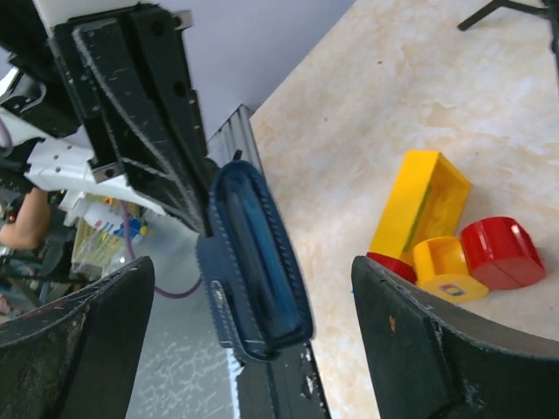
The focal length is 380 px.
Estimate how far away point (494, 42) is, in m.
0.385
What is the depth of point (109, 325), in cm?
10.3
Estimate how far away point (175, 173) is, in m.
0.197
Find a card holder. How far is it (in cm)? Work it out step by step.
Position in the image: (251, 274)
Endpoints: (222, 168), (274, 358)
Size in pixels = sqrt((274 - 222)^2 + (358 - 168)^2) = 197 px
Actual size ≈ 8.3 cm
Distance from the camera = focal length * actual size / size in pixels = 380 * 8.3 / 197 = 16.0 cm
